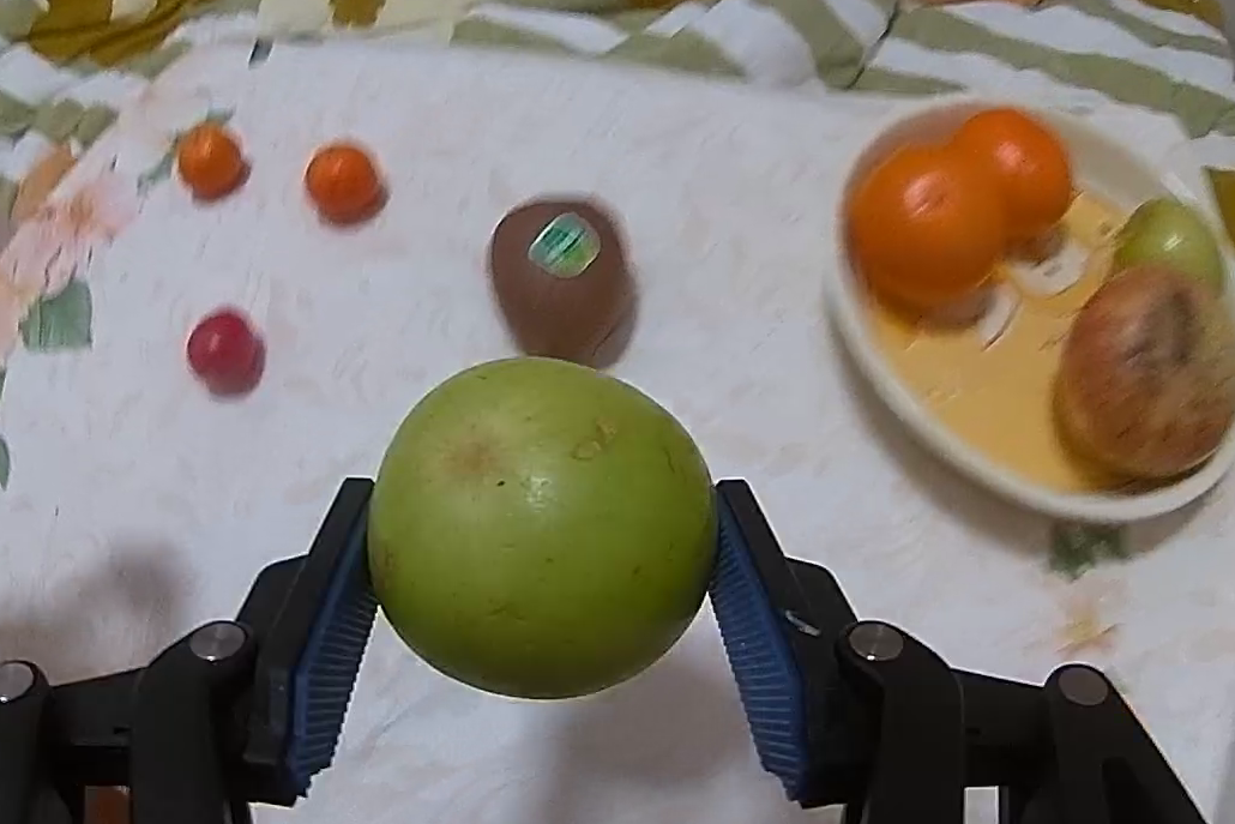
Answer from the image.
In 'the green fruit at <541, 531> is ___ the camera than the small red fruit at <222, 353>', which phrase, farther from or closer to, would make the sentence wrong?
farther from
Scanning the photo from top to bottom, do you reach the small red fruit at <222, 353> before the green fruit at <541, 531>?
yes
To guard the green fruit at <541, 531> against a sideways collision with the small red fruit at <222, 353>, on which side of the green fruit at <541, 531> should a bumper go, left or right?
left
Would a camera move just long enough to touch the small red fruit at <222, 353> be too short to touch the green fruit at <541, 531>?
no
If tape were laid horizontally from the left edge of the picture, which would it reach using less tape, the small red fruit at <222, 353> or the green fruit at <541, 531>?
the small red fruit
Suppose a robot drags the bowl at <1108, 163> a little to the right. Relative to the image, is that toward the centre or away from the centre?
away from the centre
